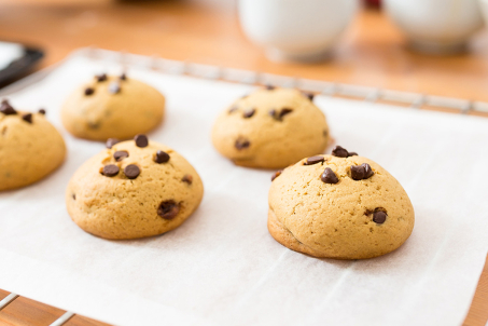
the cookie dough ball at [339, 207] → the point at [121, 271] length (centimetres) = 10
the point at [21, 284] → the point at [435, 150] length (centimetres) = 22
the point at [21, 284] distance from lens (centimetres) = 38
the cookie dough ball at [339, 207] range from camera (centimetres) = 39
